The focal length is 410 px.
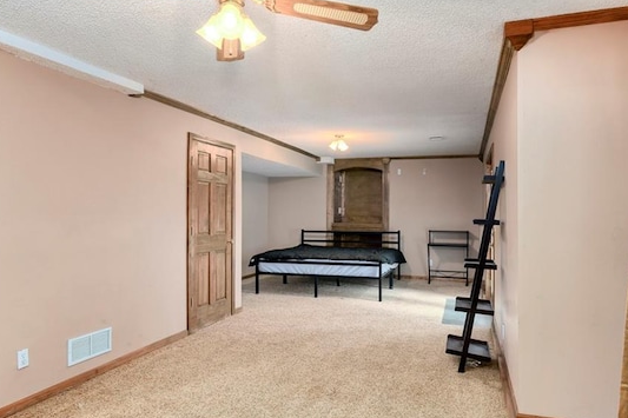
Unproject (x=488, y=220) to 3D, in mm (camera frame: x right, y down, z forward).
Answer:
(1306, 89, 3042)

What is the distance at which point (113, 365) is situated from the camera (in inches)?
129

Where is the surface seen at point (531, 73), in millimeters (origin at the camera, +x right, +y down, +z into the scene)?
(1156, -717, 2169)

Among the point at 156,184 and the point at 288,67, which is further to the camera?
the point at 156,184

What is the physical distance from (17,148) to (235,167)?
2464 mm

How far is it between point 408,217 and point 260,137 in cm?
345

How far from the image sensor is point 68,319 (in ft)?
9.72

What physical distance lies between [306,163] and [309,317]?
3.21 metres

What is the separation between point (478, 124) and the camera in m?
4.69

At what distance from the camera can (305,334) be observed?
13.5ft

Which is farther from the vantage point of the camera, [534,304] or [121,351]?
[121,351]

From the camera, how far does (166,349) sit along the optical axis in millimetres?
3712

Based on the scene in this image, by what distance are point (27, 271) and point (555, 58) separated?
334 centimetres

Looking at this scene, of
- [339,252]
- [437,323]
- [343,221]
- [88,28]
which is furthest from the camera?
[343,221]

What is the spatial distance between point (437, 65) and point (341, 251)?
419cm

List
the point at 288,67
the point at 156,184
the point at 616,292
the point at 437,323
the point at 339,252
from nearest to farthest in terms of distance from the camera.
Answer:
the point at 616,292, the point at 288,67, the point at 156,184, the point at 437,323, the point at 339,252

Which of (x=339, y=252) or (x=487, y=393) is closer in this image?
(x=487, y=393)

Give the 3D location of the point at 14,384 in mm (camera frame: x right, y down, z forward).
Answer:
(-1835, 1080, 2591)

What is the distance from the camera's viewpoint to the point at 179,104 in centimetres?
396

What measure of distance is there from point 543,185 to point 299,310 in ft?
11.8

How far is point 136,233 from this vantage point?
3.55 m

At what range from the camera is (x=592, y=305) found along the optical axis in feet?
6.64

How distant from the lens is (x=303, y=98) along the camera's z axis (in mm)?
3718
